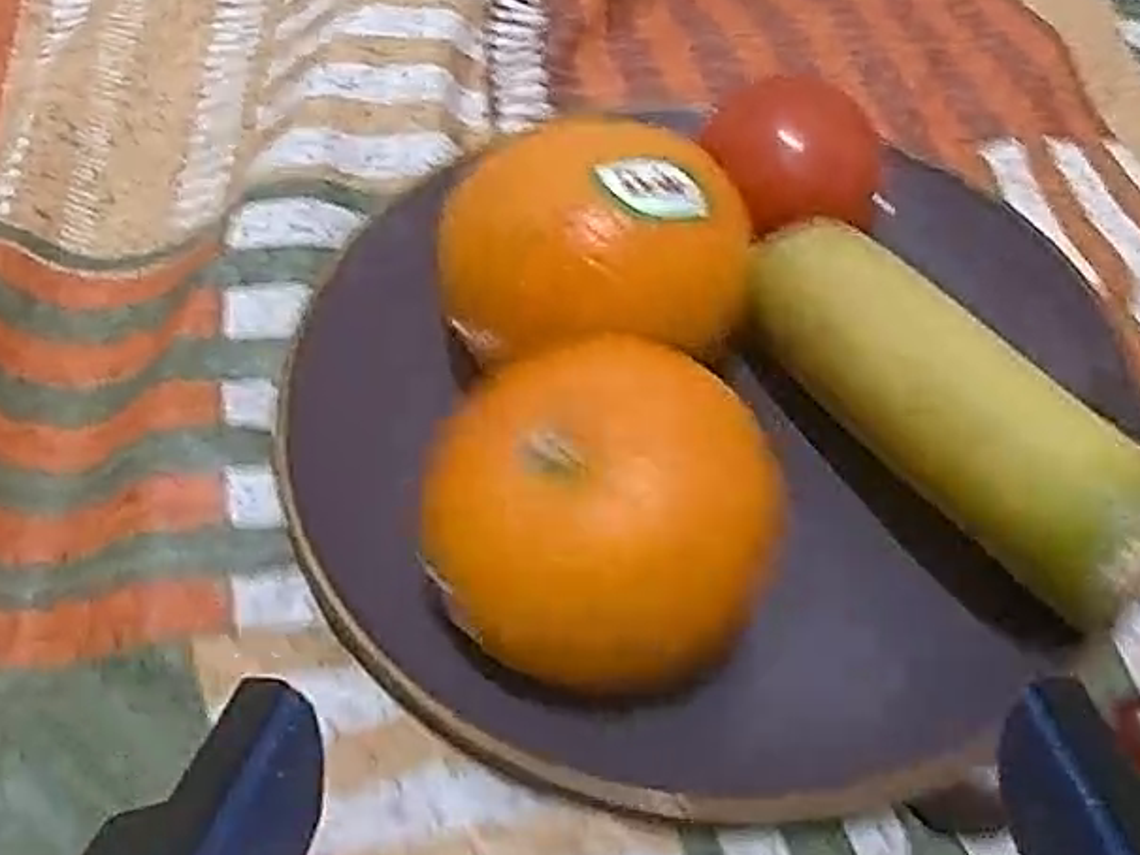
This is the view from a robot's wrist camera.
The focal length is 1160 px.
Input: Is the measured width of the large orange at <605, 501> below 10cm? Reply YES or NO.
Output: YES
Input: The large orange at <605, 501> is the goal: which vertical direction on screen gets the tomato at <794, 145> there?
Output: down
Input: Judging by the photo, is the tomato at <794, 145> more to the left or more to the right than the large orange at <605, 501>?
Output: right
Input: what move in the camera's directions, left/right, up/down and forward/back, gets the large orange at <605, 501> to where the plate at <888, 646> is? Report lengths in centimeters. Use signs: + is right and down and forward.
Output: (+5.3, +3.2, +3.1)
